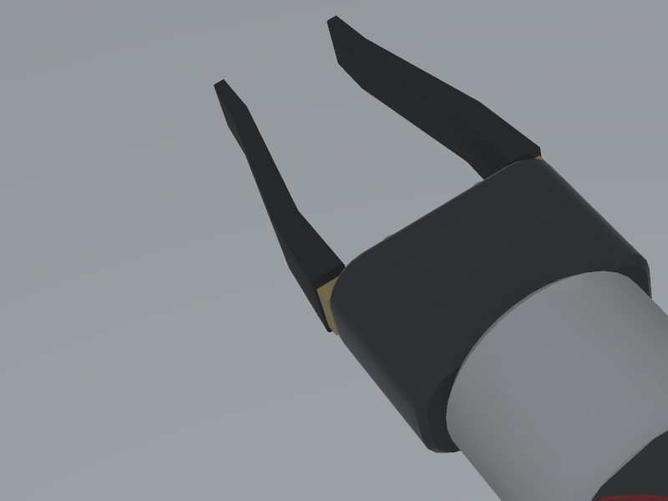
estimated depth of the point at (463, 465) - 31 in
the point at (409, 270) depth (from camera) - 21 in
the point at (409, 270) distance from the point at (463, 460) - 11 in
lens-to-point at (660, 438) distance - 18 in
further back: the point at (487, 144) or the point at (463, 460) - The point at (463, 460)
